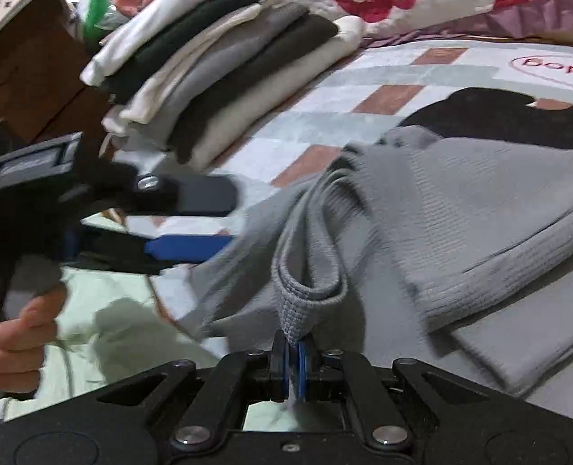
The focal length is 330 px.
In this image, the depth of the surface at (68, 244) is roughly 14.9 centimetres.
Comparing the surface at (40, 150) with the surface at (351, 61), the object at greater depth is the surface at (351, 61).
The surface at (257, 158) sits 41.5 centimetres from the camera.
From where the picture was taken, the surface at (147, 359) is about 21.5 centimetres away.
Of the surface at (172, 95) and the surface at (314, 28), the more distant from the viewpoint is the surface at (314, 28).
